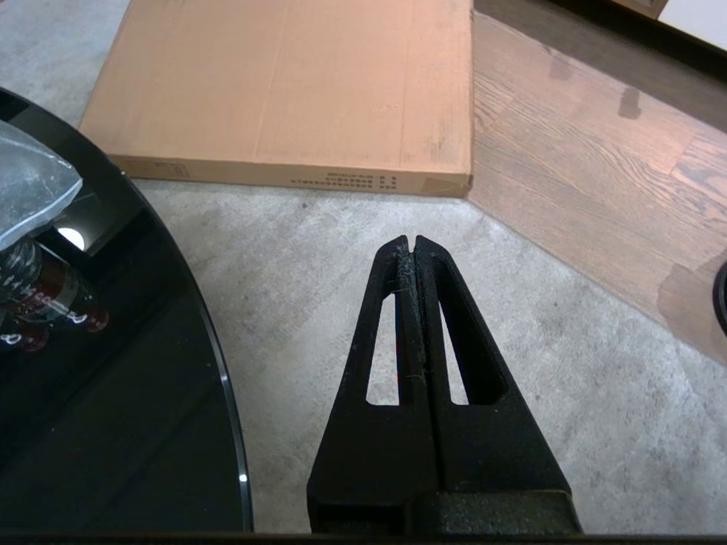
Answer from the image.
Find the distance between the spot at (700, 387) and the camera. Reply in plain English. Along the camera's viewing axis, the spot at (700, 387) is 73.1 centimetres out.
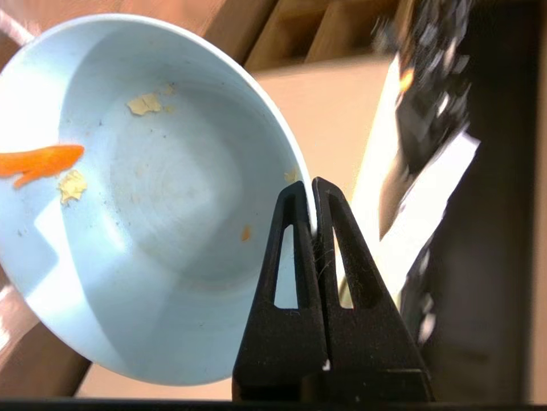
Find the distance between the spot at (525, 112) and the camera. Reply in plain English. Along the camera's viewing axis, the spot at (525, 112) is 87.2 centimetres out.
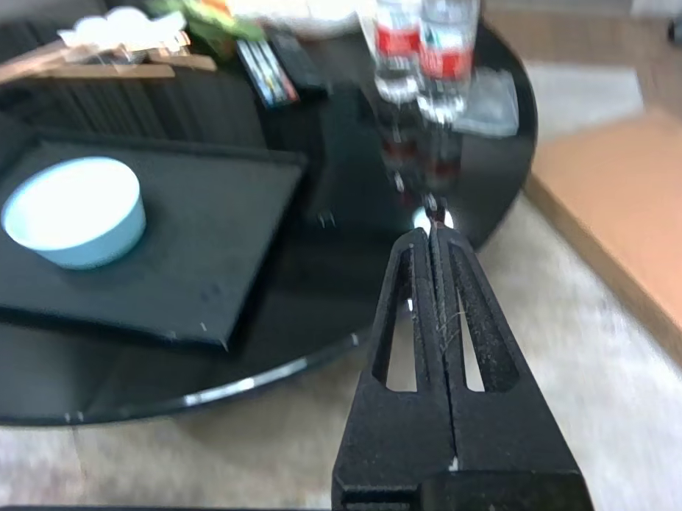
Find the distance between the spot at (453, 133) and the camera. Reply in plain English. Along the camera's viewing axis, the spot at (453, 133) is 57.9 centimetres out.
